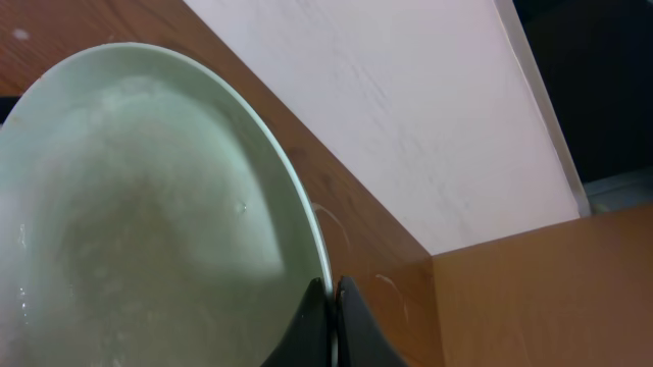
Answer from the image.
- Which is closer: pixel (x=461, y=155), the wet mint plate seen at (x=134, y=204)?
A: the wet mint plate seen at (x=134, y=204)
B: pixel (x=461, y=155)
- A
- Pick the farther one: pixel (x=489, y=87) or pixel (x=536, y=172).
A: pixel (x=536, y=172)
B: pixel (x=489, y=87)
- A
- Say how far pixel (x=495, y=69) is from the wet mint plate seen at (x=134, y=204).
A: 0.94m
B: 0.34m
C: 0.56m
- C
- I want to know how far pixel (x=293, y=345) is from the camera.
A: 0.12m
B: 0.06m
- B
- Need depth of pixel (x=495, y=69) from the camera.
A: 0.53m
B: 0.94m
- A
